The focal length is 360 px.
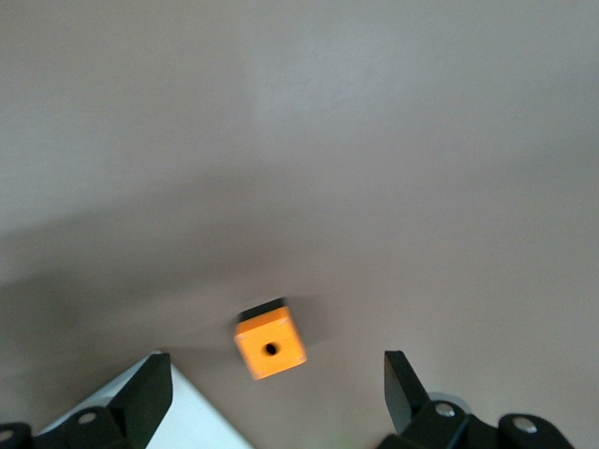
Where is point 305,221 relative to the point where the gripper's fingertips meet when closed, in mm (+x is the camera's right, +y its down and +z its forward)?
(16, -67, 359)

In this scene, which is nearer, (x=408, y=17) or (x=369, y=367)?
(x=408, y=17)

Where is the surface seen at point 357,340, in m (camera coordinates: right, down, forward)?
(0.091, 0.184, 0.584)

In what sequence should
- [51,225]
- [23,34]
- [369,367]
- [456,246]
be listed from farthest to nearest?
1. [369,367]
2. [456,246]
3. [51,225]
4. [23,34]

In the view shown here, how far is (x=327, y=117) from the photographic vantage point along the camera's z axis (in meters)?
0.48

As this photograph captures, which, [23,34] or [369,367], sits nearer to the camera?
[23,34]

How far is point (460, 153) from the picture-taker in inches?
20.27

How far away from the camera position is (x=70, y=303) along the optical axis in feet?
1.73

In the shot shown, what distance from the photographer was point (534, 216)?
55.1 centimetres

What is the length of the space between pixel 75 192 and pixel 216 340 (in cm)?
29.4

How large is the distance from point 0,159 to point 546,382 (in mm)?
921

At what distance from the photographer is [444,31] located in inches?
18.43

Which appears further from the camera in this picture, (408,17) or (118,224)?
(118,224)

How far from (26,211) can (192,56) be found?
12.07 inches

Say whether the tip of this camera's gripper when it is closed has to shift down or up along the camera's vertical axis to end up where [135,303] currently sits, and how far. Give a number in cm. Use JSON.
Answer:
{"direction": "down", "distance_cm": 5.5}

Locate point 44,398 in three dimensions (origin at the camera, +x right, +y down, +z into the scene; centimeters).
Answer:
(-40.4, 27.0, 56.4)

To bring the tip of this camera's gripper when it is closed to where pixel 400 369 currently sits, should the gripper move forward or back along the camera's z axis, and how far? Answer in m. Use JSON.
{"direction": "back", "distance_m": 0.035}

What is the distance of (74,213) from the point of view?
49.2 cm

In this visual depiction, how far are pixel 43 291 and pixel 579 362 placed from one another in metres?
0.89

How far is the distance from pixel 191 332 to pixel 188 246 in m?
0.14

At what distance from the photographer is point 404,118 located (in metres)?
0.49

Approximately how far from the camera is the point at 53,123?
459 mm

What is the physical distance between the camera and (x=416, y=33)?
466 mm

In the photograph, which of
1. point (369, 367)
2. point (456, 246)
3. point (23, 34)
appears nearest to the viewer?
point (23, 34)

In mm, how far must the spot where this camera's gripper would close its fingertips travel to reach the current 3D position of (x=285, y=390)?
485

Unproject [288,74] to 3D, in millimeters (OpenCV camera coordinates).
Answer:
(-17, -196, 467)

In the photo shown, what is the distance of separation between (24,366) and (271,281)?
0.40 metres
